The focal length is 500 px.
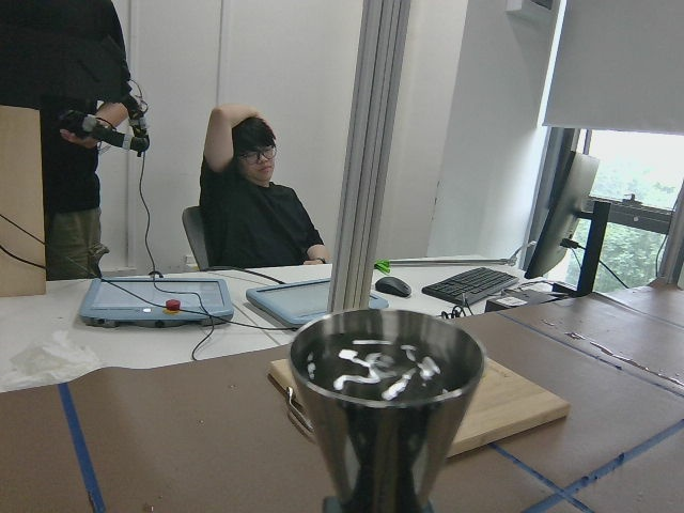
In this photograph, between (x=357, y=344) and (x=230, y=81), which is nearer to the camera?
(x=357, y=344)

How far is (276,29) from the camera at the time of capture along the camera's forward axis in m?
2.585

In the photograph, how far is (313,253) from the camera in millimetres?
1989

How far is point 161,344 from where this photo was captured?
0.933 meters

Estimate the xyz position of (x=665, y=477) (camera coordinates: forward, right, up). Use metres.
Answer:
(0.555, 0.363, -0.245)

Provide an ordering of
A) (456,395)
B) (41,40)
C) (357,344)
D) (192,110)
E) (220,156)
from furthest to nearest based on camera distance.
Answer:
1. (192,110)
2. (220,156)
3. (41,40)
4. (357,344)
5. (456,395)

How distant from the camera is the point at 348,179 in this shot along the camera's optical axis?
714mm

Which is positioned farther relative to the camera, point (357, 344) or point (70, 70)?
point (70, 70)

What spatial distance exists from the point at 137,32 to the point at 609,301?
7.120 ft

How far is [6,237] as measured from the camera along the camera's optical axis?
1031mm

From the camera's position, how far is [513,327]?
0.973m

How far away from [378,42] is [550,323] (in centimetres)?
66.9

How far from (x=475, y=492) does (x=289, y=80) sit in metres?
2.560

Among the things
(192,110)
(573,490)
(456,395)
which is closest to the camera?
(456,395)

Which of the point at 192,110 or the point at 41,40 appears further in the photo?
the point at 192,110

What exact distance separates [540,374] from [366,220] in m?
0.364

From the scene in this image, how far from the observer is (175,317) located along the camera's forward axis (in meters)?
0.996

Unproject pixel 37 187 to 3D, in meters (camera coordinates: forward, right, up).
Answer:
(1.045, -0.642, 0.152)

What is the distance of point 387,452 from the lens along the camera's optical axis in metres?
0.108

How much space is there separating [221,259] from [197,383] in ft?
4.080

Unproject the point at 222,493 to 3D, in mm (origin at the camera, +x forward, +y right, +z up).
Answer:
(448, -108, -211)

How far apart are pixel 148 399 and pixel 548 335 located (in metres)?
0.732

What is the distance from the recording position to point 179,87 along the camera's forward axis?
2.382 meters
